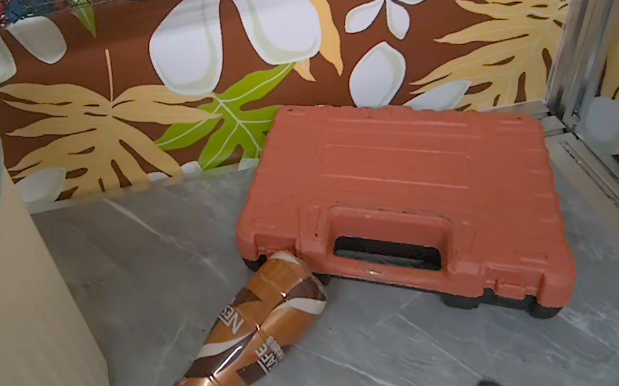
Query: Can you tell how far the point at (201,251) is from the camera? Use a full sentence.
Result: In this image, the depth of the point at (201,251) is roughly 50.5cm.
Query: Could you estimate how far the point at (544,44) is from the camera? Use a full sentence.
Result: The point at (544,44) is at a depth of 59.6cm.
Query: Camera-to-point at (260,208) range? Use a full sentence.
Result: Along the camera's viewing axis, the point at (260,208) is 46.0cm out.
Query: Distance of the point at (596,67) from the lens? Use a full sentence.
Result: The estimated depth of the point at (596,67) from the camera is 59.3cm.
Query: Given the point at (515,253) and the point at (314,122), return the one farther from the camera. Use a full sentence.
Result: Of the point at (515,253) and the point at (314,122), the one sitting further away is the point at (314,122).
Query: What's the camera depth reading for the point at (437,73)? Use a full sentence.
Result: From where the picture was taken, the point at (437,73) is about 58.9cm away.
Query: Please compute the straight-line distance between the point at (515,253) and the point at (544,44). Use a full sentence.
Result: The straight-line distance between the point at (515,253) and the point at (544,44) is 29.1cm.
